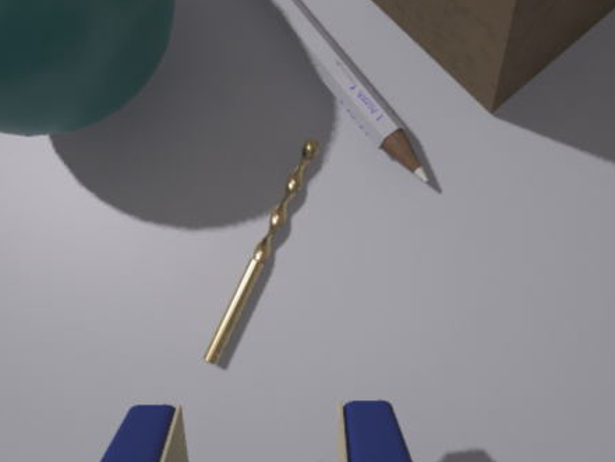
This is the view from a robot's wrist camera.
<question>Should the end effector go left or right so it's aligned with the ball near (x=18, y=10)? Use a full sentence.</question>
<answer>With respect to the fingers, the ball near (x=18, y=10) is located on the left.</answer>
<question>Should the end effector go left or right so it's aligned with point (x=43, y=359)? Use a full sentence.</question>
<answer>With respect to the fingers, point (x=43, y=359) is located on the left.</answer>
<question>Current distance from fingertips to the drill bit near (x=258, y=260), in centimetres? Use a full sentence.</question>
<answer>The gap from the gripper tips to the drill bit near (x=258, y=260) is around 4.5 centimetres.</answer>
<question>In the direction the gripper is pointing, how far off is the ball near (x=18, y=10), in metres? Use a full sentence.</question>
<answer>Moving straight along its axis, the tool tip reaches the level of the ball near (x=18, y=10) after 0.027 metres.</answer>
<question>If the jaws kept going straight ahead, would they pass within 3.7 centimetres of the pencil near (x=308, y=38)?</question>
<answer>no</answer>
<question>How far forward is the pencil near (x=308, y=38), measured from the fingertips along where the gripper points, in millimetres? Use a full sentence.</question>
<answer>The approach depth from the fingertips to the pencil near (x=308, y=38) is about 66 millimetres.</answer>
